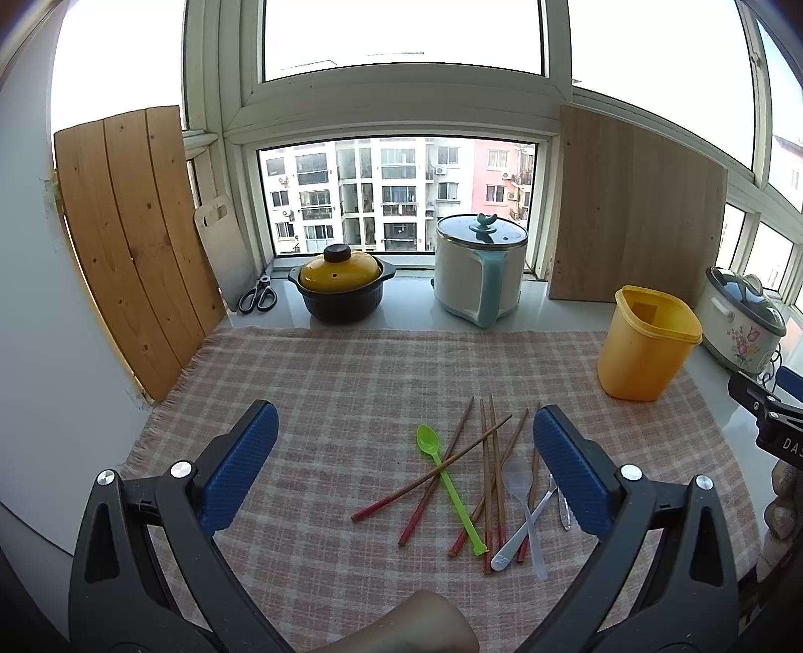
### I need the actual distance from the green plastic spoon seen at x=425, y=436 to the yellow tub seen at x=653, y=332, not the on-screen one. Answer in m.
about 0.319 metres

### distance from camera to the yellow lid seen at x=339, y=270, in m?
about 0.516 metres

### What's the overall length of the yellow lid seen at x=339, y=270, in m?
about 0.143 metres

